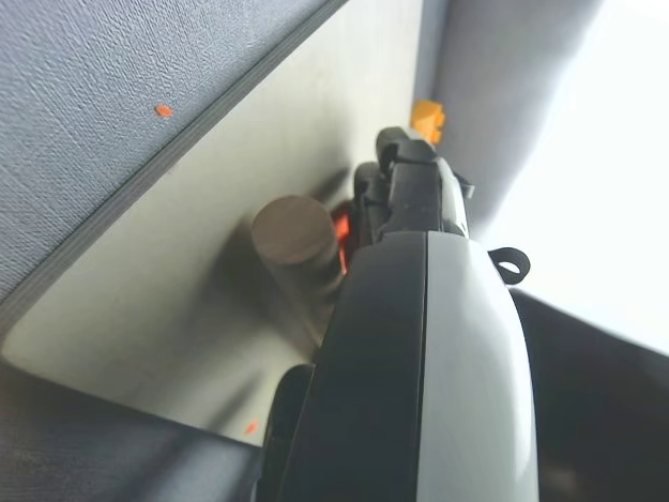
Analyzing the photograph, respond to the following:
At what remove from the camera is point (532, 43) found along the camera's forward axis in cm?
25.0

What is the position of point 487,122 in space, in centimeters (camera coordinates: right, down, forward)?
(14.3, -12.1, 31.7)

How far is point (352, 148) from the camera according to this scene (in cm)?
17.6

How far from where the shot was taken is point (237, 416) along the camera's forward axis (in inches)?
6.65

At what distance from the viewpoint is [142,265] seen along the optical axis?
88 mm

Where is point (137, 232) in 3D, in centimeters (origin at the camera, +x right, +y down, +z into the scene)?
(-4.5, -0.4, 8.3)

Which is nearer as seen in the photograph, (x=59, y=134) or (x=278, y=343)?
(x=59, y=134)

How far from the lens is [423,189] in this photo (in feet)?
0.317

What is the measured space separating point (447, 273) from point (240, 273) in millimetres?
81

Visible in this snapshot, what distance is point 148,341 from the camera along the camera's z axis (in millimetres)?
98

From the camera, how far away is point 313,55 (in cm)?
11.8

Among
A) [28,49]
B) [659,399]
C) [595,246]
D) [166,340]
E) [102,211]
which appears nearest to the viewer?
[28,49]

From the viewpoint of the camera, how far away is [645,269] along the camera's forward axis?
368mm

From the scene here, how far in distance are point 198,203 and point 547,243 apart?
0.430 meters

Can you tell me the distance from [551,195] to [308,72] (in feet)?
1.103

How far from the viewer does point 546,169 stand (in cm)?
33.4

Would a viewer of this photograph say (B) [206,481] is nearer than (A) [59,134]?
No

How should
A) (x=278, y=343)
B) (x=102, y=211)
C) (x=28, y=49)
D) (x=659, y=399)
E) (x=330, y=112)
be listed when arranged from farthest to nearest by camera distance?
1. (x=659, y=399)
2. (x=278, y=343)
3. (x=330, y=112)
4. (x=102, y=211)
5. (x=28, y=49)

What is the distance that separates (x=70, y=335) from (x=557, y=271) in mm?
502

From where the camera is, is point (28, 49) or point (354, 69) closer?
point (28, 49)

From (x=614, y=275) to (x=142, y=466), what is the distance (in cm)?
50.1

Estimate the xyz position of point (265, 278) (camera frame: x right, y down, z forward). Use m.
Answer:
(-0.028, 0.011, 0.144)

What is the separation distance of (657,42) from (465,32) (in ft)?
0.445
